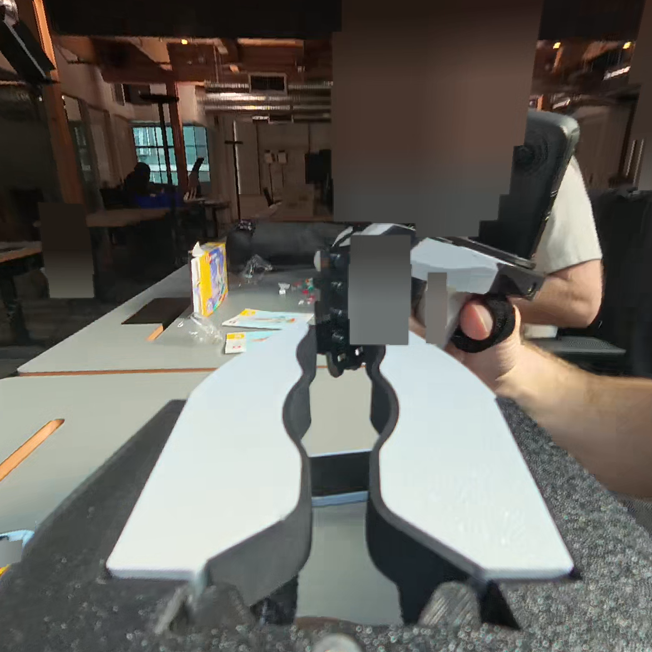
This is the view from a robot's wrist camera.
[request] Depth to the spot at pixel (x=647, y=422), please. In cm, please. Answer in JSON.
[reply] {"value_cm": 34.4}
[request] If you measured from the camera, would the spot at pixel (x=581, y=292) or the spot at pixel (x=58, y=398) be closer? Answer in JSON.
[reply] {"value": "spot at pixel (x=58, y=398)"}
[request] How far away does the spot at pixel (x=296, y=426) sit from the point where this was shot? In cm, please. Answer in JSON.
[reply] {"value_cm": 9.8}
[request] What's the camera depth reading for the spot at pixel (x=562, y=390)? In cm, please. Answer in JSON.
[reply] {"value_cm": 33.0}
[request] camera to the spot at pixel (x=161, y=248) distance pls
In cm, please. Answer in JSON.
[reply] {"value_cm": 504.1}
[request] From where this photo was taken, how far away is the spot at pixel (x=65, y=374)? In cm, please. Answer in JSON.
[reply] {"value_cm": 73.5}
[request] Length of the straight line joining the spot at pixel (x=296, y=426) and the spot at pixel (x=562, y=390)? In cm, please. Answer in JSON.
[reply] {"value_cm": 29.9}
